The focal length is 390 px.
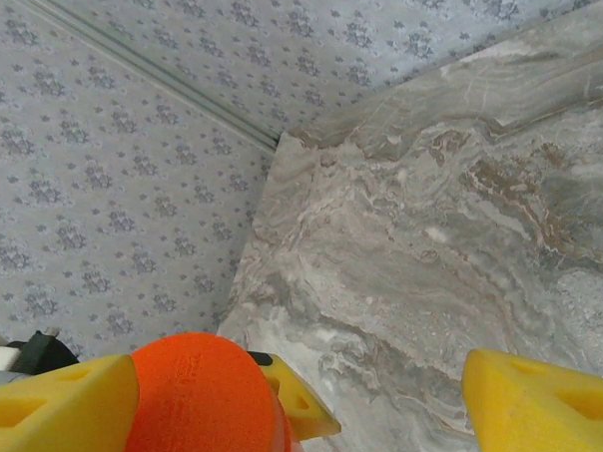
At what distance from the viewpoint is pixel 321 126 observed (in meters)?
0.739

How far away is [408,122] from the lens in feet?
1.824

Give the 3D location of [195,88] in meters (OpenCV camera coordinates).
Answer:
(-0.219, -0.283, 0.794)

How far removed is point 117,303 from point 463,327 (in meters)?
0.584

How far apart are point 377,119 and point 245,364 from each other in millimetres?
568

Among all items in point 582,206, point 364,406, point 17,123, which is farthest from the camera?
point 17,123

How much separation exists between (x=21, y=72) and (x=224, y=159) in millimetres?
382

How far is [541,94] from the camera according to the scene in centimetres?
41.2

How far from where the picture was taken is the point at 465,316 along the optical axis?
38.3 cm

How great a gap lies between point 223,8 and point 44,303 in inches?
21.66

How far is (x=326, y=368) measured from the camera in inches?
19.49

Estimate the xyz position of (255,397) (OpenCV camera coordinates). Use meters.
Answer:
(-0.011, 0.042, 0.096)

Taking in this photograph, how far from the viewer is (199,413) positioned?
0.309ft

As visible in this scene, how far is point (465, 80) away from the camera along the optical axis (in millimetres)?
503

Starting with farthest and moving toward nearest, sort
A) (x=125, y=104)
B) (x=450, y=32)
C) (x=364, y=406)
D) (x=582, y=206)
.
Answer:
(x=125, y=104) → (x=450, y=32) → (x=364, y=406) → (x=582, y=206)

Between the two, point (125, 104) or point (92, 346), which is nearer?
point (92, 346)

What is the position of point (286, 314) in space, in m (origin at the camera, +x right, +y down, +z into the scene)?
(-0.024, 0.137, 0.601)

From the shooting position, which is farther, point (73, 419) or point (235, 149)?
point (235, 149)

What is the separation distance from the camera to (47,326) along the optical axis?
2.064 feet

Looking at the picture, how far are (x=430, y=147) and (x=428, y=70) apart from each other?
157 millimetres

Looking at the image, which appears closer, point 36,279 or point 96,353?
point 36,279

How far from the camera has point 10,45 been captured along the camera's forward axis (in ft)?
2.047

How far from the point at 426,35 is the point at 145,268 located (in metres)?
0.611
